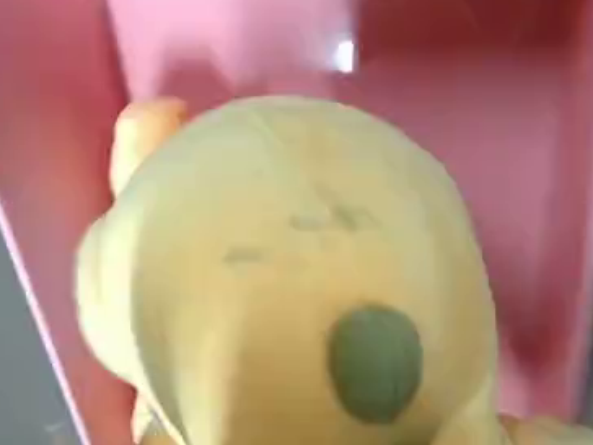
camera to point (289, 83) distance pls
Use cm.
32.8 centimeters.
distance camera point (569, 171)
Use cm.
About 29.8 centimeters from the camera.
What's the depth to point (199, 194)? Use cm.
It's roughly 13.9 centimeters from the lens.
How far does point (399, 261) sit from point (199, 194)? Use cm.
Close to 4.5 centimeters.
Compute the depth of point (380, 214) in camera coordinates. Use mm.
132 millimeters, roughly.
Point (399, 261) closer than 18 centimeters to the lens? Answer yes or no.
Yes
